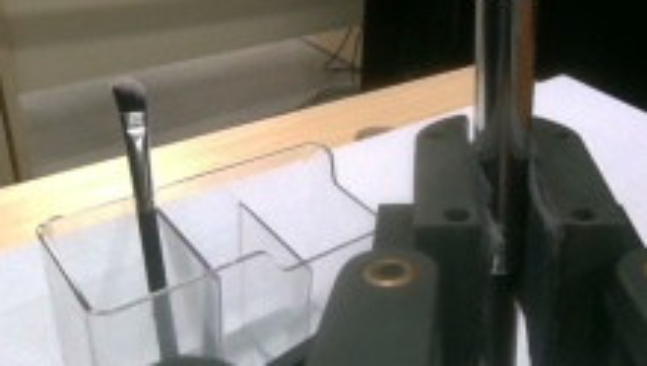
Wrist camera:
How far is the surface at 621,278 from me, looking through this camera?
0.07 metres.
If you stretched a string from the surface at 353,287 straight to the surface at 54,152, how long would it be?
1.71 metres.
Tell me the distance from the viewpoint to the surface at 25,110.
1.68 metres.
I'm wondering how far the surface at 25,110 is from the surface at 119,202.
1.56 metres.
